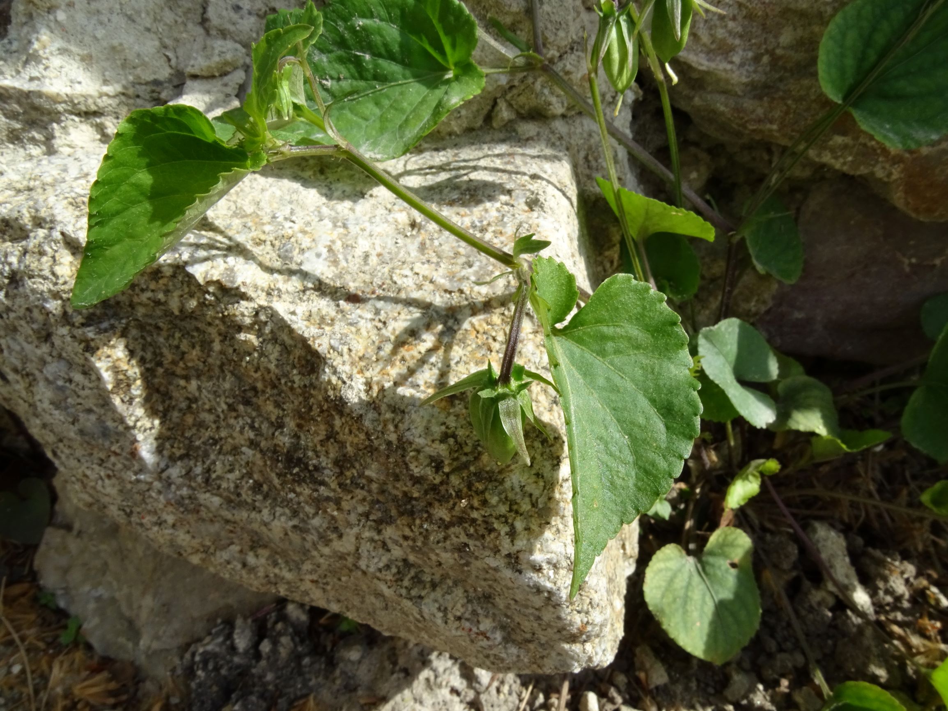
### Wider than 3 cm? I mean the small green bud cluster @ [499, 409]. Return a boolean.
false

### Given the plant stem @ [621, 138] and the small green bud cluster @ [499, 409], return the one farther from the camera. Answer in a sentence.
In terms of distance to the camera, between the plant stem @ [621, 138] and the small green bud cluster @ [499, 409] the larger belongs to the plant stem.

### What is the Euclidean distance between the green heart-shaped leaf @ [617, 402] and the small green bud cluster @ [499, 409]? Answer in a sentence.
The direct distance between the green heart-shaped leaf @ [617, 402] and the small green bud cluster @ [499, 409] works out to 2.2 cm.

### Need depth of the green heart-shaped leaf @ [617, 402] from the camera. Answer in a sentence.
Along the camera's viewing axis, the green heart-shaped leaf @ [617, 402] is 16.5 cm out.

